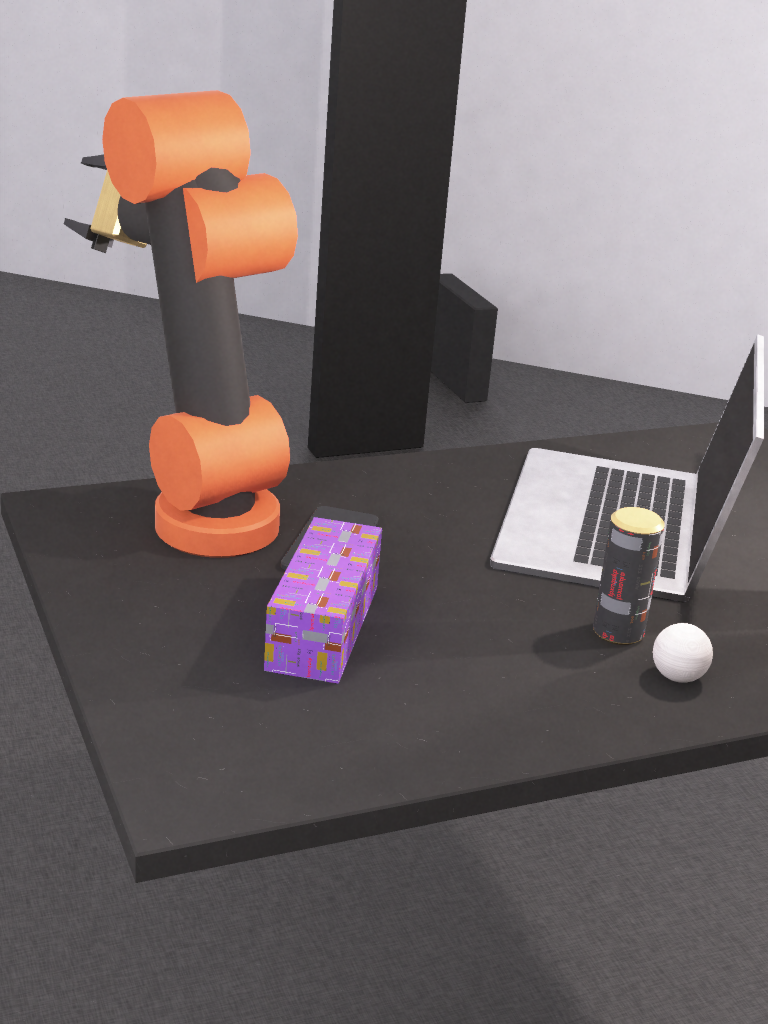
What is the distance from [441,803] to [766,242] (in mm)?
2944

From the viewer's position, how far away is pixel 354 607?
1.415 meters

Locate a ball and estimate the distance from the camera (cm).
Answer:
(682,652), 140.4 cm

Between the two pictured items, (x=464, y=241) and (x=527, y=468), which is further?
(x=464, y=241)

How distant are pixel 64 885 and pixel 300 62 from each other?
2601 mm

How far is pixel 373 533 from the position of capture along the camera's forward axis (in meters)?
1.511

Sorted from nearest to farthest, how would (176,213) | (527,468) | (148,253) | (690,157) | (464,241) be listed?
(176,213) < (527,468) < (690,157) < (464,241) < (148,253)

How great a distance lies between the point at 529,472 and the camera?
1.819 metres

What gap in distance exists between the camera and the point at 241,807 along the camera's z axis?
1215 millimetres

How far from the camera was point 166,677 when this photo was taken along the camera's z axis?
4.518 ft

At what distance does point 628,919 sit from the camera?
2172 mm

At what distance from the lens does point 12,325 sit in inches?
164.07

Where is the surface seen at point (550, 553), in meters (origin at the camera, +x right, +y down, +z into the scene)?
(0.184, 0.046, 1.632)

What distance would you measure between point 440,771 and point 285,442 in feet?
1.517

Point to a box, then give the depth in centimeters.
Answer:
[322, 600], 138.2 centimeters

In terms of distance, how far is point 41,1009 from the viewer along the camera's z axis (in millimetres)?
1932

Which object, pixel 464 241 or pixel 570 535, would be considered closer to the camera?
pixel 570 535

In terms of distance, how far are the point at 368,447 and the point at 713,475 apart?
1.930 m

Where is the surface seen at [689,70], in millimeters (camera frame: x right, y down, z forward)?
(777, -1122, 3748)
